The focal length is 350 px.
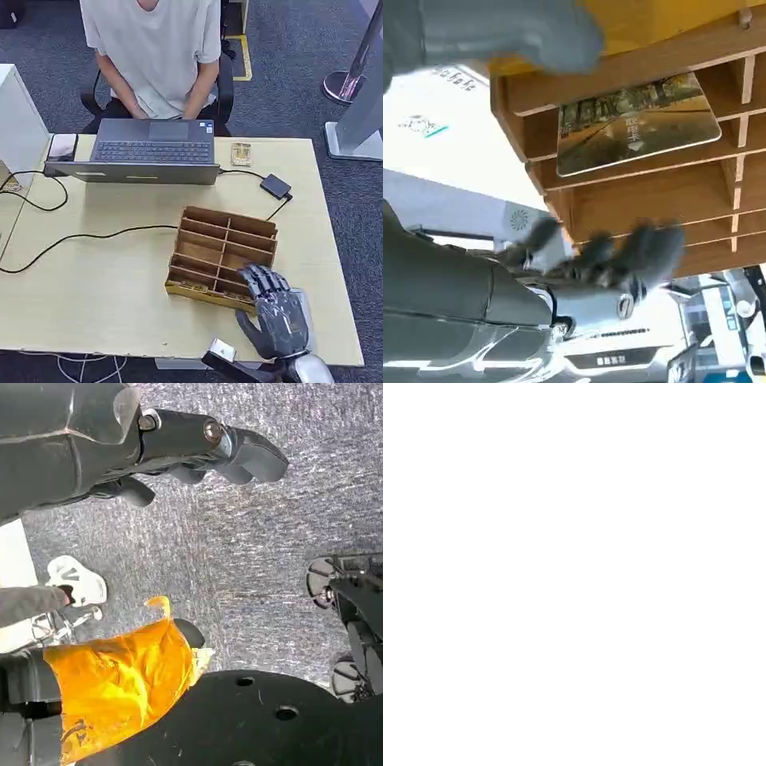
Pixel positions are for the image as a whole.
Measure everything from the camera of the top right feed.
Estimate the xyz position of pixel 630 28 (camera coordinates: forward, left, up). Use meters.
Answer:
(0.140, -0.023, 0.067)

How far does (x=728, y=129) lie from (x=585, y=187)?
99mm

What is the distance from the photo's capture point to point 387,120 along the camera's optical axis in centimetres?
21.7

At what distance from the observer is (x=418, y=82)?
18.4 centimetres

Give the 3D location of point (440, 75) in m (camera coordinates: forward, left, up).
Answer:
(0.181, 0.068, 0.059)

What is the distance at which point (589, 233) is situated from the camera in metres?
0.22

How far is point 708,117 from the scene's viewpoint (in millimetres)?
113

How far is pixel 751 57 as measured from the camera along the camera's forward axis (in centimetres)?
13.1

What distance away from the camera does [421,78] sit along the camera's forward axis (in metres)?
0.18

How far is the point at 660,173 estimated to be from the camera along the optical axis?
0.736 feet

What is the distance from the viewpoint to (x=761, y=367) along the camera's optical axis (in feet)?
5.27

